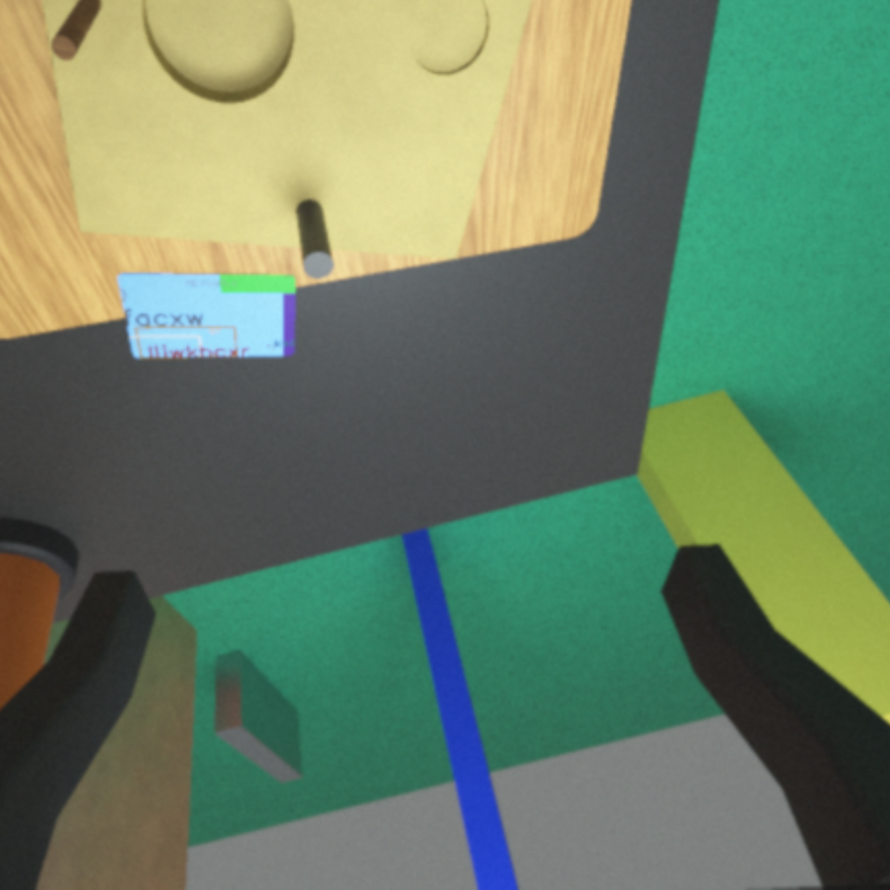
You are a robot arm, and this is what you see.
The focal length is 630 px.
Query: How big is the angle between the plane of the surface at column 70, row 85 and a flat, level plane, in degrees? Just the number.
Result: 0
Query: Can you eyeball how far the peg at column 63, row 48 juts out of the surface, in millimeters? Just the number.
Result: 51
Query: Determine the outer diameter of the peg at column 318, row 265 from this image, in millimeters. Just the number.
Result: 12
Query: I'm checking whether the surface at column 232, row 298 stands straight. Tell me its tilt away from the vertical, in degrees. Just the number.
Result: 90
